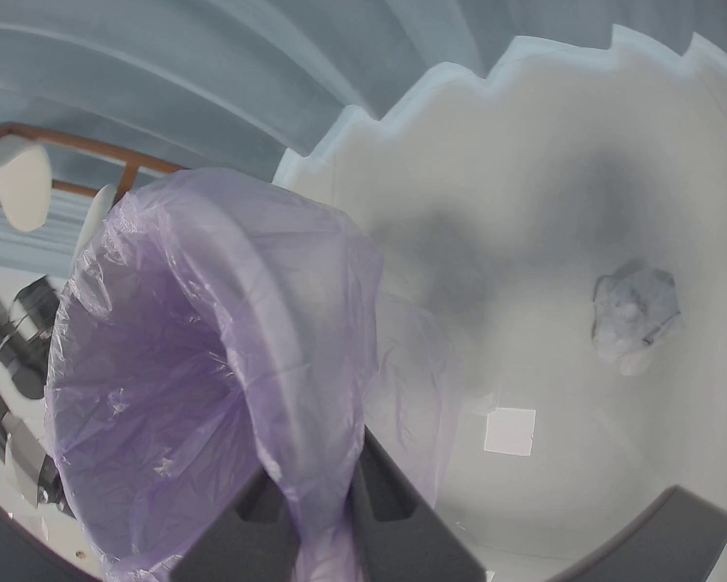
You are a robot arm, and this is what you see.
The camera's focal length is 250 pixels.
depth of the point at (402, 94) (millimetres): 419
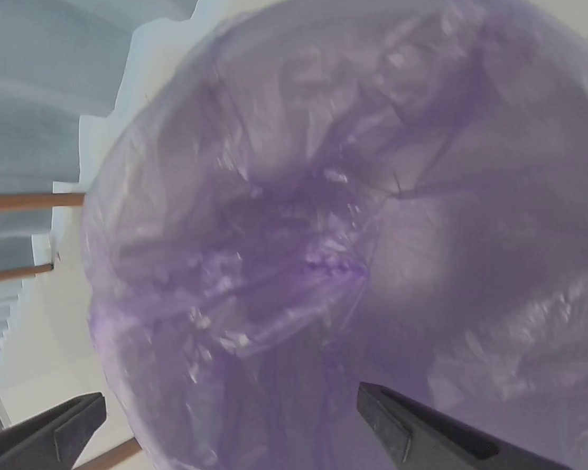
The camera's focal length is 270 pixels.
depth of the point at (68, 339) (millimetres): 541
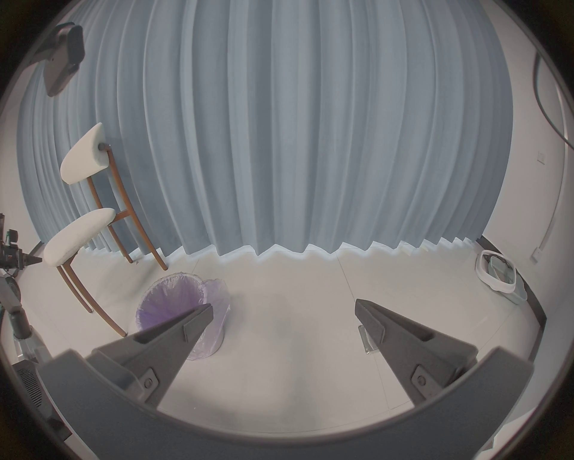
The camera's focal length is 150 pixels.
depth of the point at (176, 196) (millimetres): 635
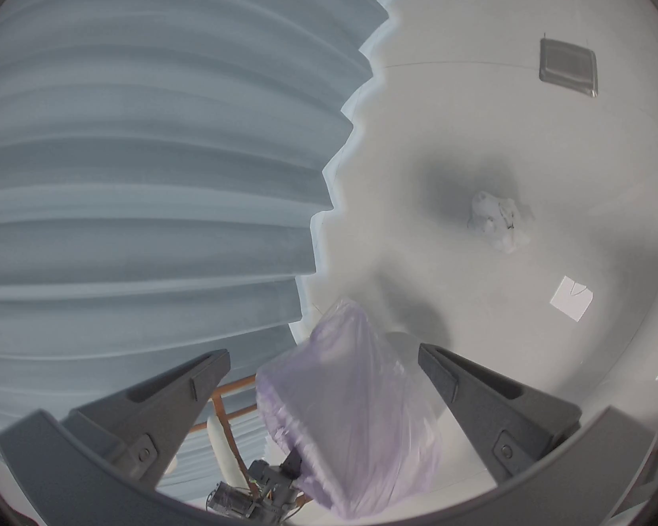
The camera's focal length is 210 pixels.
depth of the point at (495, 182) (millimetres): 290
